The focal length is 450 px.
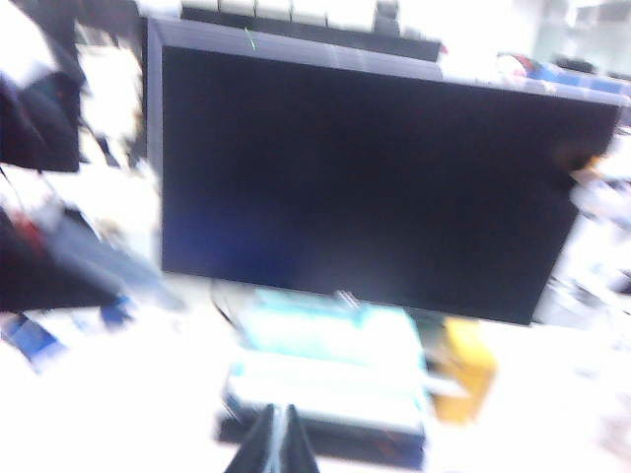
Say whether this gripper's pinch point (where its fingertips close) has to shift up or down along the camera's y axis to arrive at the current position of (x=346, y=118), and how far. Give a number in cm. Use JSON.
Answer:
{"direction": "up", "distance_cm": 17.0}

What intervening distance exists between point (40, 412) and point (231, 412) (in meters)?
0.25

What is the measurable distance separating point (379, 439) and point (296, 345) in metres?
0.17

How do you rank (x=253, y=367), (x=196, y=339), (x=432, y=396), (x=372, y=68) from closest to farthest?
1. (x=372, y=68)
2. (x=253, y=367)
3. (x=432, y=396)
4. (x=196, y=339)

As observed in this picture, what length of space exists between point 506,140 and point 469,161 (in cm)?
4.5

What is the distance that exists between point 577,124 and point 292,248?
36.0 centimetres

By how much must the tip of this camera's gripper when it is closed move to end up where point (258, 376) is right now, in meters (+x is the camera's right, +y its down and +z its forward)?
(-0.074, 0.153, 0.504)

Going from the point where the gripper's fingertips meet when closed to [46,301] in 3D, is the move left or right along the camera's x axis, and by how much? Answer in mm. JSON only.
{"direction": "left", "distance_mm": 108}

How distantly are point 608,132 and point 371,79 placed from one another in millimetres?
274

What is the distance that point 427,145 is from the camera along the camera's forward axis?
20.41 inches

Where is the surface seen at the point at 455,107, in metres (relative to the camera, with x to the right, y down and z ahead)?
(0.149, -0.142, 0.501)

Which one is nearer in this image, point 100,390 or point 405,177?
point 405,177

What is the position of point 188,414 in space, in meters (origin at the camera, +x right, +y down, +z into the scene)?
(-0.185, 0.251, 0.631)

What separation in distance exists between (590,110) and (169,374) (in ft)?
2.18

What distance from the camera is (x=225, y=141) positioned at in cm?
52.5

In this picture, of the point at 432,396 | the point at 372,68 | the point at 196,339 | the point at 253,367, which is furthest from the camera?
the point at 196,339

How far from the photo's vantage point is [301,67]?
49.1 cm

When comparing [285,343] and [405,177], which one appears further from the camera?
[285,343]

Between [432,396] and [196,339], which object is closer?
[432,396]

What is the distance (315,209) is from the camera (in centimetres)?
55.5

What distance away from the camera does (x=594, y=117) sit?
49.9 cm

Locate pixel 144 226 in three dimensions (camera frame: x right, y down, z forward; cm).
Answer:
(-33.5, -1.7, 85.3)

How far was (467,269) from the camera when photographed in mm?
581

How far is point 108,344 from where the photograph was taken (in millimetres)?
734

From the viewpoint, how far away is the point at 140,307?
832 millimetres

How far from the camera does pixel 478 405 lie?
0.66m

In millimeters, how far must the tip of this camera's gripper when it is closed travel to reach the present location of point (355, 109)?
450
